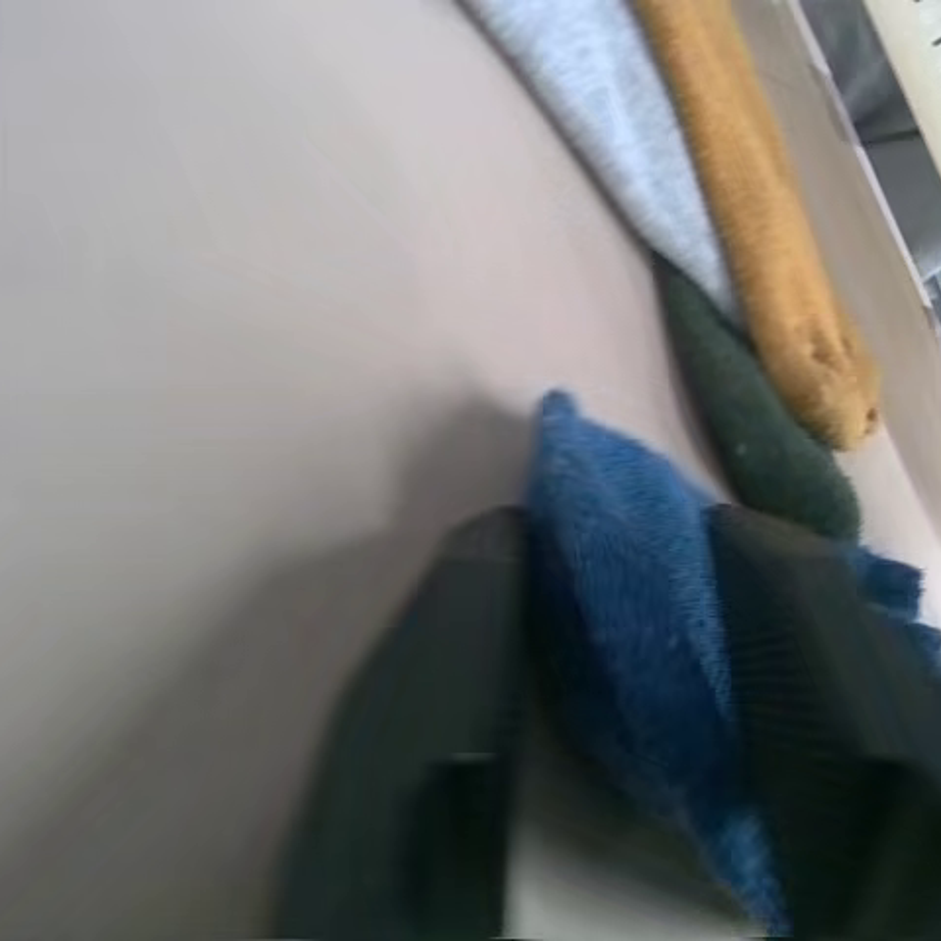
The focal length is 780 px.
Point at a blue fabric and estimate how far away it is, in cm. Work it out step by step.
Pixel: (624, 567)
Endpoints: (554, 683), (723, 653)
Span in pixels = √((723 − 554)² + (683 − 653)²) = 172 px
Physical span ≈ 2.0 cm
Depth = focal length × physical span / span in pixels = 780 × 2.0 / 172 = 9.1 cm
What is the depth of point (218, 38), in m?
0.099
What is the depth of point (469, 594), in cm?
7.1
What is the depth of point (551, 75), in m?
0.162
